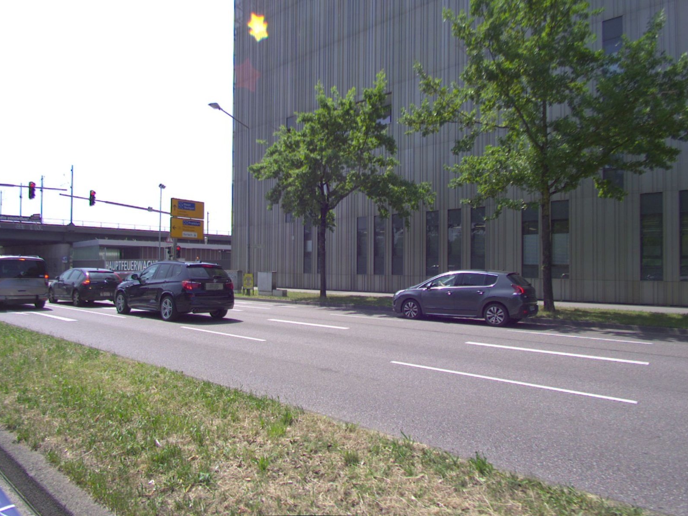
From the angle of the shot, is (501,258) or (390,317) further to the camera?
(501,258)

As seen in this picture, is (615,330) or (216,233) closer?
(615,330)

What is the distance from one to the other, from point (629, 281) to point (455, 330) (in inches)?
507

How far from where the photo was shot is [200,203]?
29410 mm

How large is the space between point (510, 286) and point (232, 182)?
93.1 feet

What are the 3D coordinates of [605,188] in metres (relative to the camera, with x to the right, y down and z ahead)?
(9.89, -2.57, 17.16)

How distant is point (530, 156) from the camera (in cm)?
1537

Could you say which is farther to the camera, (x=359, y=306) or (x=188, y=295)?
(x=359, y=306)

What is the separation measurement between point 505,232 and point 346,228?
33.1 feet

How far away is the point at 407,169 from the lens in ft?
85.7

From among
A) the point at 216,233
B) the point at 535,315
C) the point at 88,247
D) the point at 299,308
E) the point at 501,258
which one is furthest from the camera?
the point at 216,233

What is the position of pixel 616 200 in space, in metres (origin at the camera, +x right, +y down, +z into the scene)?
(11.97, -2.47, 19.92)

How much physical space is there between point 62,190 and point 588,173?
81.3 ft

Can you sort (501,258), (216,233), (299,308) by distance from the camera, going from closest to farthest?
(299,308) → (501,258) → (216,233)

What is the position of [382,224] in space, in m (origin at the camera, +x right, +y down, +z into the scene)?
(2.35, -2.02, 27.16)

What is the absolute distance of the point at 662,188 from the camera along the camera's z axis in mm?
19028

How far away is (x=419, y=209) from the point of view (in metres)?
22.0

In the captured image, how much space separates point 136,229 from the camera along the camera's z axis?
6396cm

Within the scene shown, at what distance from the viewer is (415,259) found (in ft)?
84.1

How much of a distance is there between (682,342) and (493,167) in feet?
26.8

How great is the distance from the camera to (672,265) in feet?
61.7

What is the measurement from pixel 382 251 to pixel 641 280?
1310 cm

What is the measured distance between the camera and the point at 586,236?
67.6 feet
